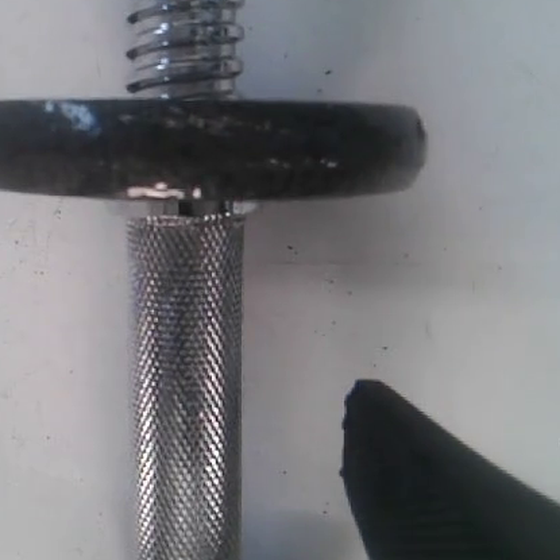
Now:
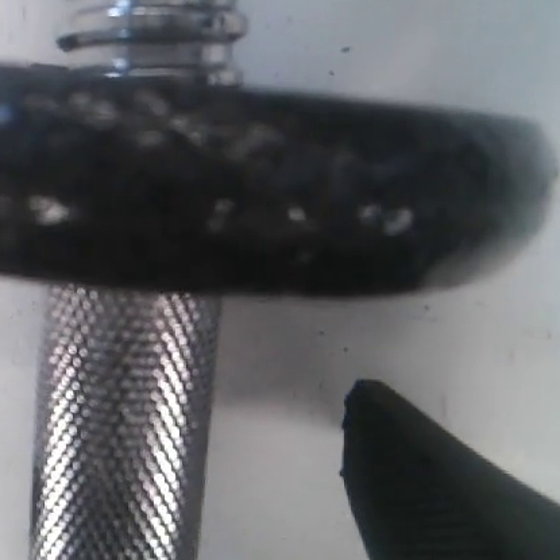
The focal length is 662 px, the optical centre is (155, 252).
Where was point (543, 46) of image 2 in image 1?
[467, 61]
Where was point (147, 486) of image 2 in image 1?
[204, 359]
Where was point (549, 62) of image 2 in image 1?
[474, 72]
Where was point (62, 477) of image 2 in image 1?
[150, 358]
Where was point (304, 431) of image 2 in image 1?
[325, 357]
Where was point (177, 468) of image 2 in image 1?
[222, 349]
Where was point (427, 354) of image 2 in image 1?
[409, 290]
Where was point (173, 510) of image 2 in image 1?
[222, 377]
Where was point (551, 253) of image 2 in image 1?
[491, 207]
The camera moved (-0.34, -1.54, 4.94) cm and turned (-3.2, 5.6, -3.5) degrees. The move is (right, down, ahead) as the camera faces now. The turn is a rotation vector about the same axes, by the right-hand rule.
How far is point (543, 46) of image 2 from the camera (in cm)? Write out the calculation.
Match in image 1: (467, 61)
Lens distortion: small
Corrected for the turn = (467, 61) rotated by (3.2, -5.6, 3.5) degrees = (407, 46)
Disparity in x = 407 - 543 = -136 px
Pixels from centre = 407 - 155 = 252 px
Depth = (focal length * move right - pixels from centre * move ahead) / disparity = (662 * (-0.34) - 252 * 4.94) / (-136) = (-225.08 - 1244.88) / (-136) = -1469.96 / (-136) = 10.8 cm
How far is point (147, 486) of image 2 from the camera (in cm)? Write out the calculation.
Match in image 1: (204, 359)
Lens distortion: small
Corrected for the turn = (204, 359) rotated by (3.2, -5.6, 3.5) degrees = (134, 322)
Disparity in y = 322 - 486 = -164 px
Pixels from centre = 322 - 252 = 70 px
Depth = (focal length * move down - pixels from centre * move ahead) / disparity = (662 * (-1.54) - 70 * 4.94) / (-164) = (-1019.48 - 345.8) / (-164) = -1365.28 / (-164) = 8.3 cm
